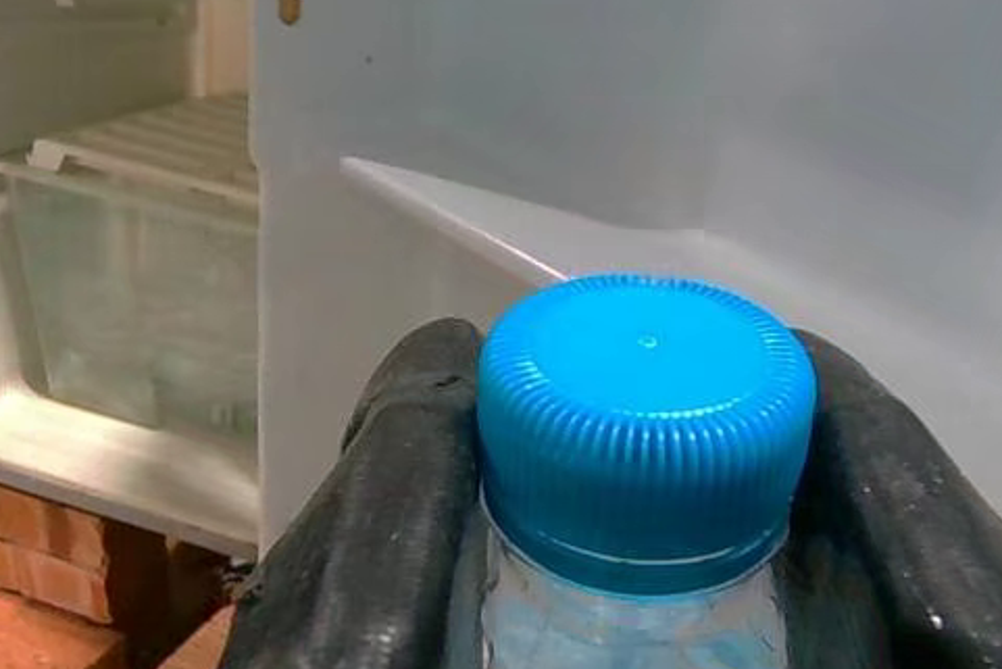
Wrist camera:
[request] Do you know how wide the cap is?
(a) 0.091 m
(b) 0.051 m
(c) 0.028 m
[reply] c
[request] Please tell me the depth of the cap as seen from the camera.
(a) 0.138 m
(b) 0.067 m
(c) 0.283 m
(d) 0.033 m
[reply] b
